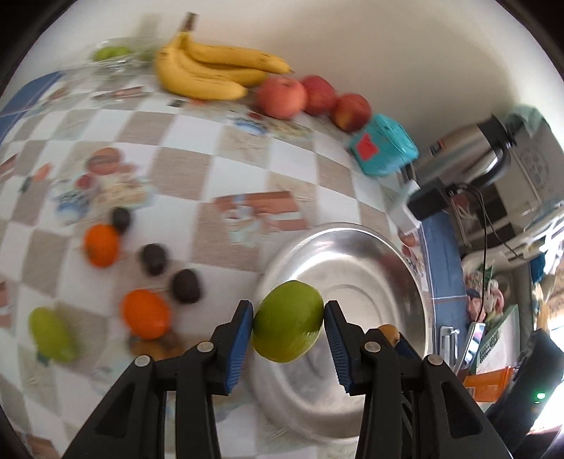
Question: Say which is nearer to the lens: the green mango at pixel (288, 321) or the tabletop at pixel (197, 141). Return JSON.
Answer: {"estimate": "green mango"}

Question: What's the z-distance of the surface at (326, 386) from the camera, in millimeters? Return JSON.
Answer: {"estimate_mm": 189}

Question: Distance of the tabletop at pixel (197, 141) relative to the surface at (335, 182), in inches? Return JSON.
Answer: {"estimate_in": 7.4}

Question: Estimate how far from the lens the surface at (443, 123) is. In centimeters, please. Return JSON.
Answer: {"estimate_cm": 37.8}

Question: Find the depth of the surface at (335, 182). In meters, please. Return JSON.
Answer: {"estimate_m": 0.288}

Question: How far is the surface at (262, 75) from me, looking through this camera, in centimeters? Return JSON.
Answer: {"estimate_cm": 26.6}

